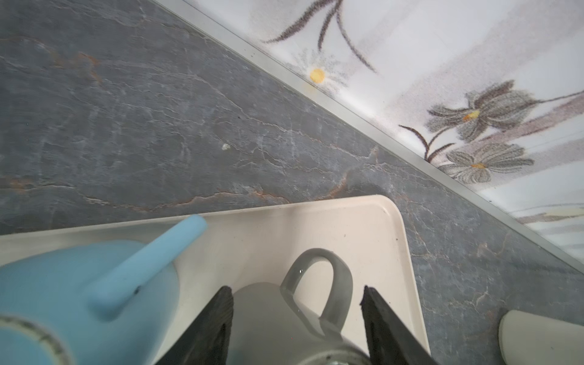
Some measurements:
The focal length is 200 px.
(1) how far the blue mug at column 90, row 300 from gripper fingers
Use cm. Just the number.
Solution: 7.5
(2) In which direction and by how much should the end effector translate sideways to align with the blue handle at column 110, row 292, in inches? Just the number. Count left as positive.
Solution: +2.6
